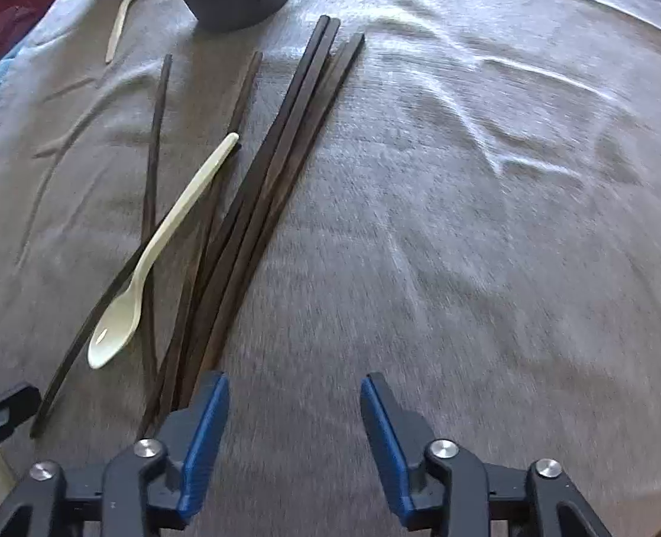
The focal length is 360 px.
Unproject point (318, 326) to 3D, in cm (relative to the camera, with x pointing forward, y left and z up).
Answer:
(16.0, 0.5, -2.6)

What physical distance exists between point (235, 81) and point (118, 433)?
8.72 inches

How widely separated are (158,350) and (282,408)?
2.88 inches

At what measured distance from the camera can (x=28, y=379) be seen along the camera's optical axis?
184 mm

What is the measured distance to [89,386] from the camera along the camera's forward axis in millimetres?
174

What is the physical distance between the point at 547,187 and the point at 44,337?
0.315 metres

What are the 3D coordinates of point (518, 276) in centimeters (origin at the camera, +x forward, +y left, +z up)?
(14.9, -8.6, -0.3)

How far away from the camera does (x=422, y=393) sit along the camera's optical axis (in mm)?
147

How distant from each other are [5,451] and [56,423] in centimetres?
9.6

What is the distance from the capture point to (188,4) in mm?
191

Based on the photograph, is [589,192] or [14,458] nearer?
[589,192]

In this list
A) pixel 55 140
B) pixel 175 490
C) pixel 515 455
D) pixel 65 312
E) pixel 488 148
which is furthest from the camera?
pixel 55 140

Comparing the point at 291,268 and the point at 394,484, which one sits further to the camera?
the point at 291,268

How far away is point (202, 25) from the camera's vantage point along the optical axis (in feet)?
0.702

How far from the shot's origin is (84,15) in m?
0.273

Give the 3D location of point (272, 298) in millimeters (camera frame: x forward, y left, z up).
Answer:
(166, 27, -14)

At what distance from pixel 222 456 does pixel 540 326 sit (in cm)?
16.1

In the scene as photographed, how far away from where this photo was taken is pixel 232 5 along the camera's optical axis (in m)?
0.188

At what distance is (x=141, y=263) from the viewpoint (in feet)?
0.548

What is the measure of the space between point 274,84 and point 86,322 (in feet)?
0.596

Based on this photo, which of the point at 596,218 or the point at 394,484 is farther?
the point at 596,218

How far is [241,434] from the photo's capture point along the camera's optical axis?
155mm

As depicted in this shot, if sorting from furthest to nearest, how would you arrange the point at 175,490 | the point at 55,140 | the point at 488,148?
the point at 55,140 → the point at 488,148 → the point at 175,490
